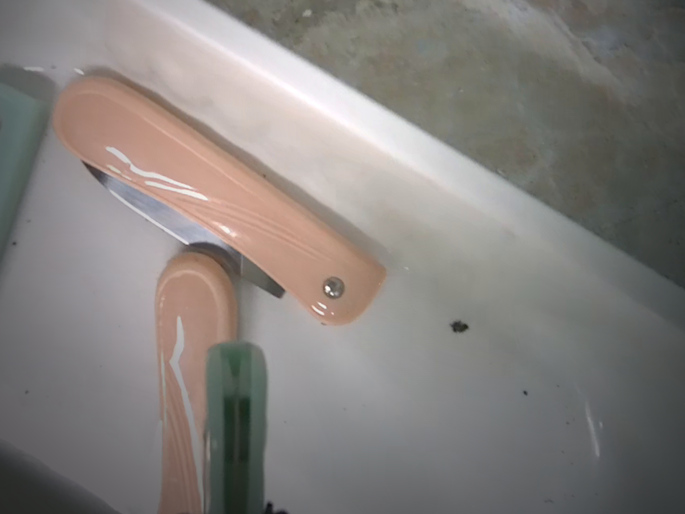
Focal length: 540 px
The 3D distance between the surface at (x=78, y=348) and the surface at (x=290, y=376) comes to 2.4 inches.
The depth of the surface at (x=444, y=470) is 6.8 inches.
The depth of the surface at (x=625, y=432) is 7.3 inches.
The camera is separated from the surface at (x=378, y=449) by 6.6 inches.
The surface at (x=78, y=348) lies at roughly 5.6 inches from the camera.
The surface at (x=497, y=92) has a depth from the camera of 6.5 inches.
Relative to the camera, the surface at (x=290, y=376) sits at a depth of 6.2 inches.
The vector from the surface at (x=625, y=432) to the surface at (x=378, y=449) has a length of 2.9 inches.
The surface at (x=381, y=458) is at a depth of 6.6 inches.
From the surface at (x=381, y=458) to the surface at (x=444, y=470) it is 0.7 inches.
